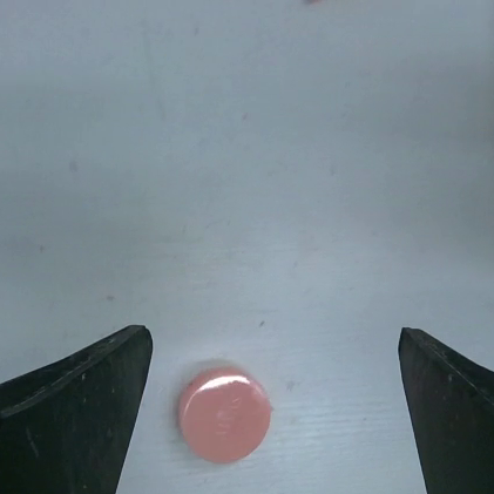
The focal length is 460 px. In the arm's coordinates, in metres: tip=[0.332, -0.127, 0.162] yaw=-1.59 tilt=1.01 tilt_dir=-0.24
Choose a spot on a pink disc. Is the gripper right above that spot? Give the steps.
Pink disc: at (223, 405)
Where the gripper would land: (206, 332)
Gap right in the picture ~ 0.009 m
Gap up in the picture ~ -0.043 m
Picture right, in the arm's axes = (cos(yaw), sin(yaw)) = (cos(-1.59), sin(-1.59)) = (-0.019, -1.000)
Picture up, in the arm's axes = (-sin(yaw), cos(yaw)) = (1.000, -0.019)
Move = gap right * picture right + gap up * picture up = 0.009 * (-0.019, -1.000) + (-0.043) * (1.000, -0.019) = (-0.043, -0.008) m
Target = tip + move = (0.332, -0.127) + (-0.043, -0.008) = (0.289, -0.135) m
Length of the move = sqrt((-0.043)**2 + (-0.008)**2) = 0.044 m
Lined up (within 0.02 m)? 0.044 >= 0.02, so no
